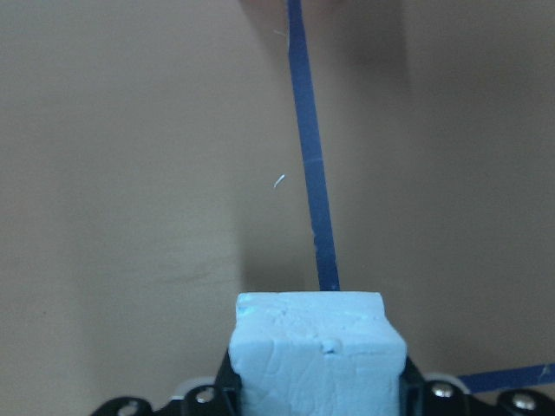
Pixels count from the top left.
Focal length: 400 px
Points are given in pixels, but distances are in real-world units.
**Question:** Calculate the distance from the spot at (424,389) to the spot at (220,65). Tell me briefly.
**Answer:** Close to 16.7 centimetres.

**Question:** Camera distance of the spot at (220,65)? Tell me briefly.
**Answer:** Somewhere near 20.1 centimetres.

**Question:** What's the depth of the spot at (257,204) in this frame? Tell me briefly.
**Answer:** Around 20.3 centimetres.

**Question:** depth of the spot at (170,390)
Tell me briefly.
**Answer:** Estimated at 20.7 centimetres.

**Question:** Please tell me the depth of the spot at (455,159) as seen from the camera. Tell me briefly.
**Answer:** Roughly 19.9 centimetres from the viewpoint.

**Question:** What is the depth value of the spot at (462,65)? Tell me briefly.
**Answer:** 19.8 centimetres, roughly.

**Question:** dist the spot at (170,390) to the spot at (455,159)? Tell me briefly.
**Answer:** Estimated: 18.6 centimetres.

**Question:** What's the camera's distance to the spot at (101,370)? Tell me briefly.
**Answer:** Somewhere near 20.7 centimetres.

